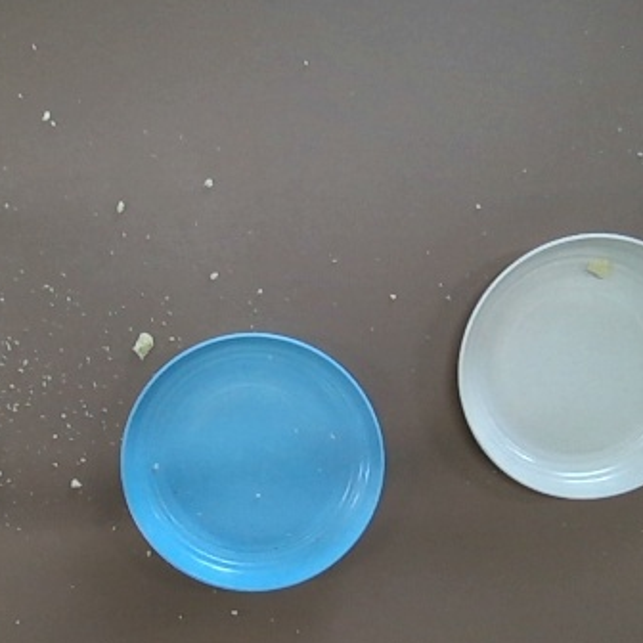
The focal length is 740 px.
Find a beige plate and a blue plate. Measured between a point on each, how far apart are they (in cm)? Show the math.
Beige plate: at (592, 364), depth ~ 55.9 cm
Blue plate: at (255, 460), depth ~ 57.3 cm
Difference in the image plane ~ 26.5 cm
Depth difference = 57.3 - 55.9 = 1.4 cm
Straight-line distance = sqrt(difference in the image plane**2 + depth difference**2) = sqrt(26.5**2 + 1.4**2) = 26.5 cm
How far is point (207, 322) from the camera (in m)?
0.567
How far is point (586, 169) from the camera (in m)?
0.549
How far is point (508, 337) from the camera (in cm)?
55.6
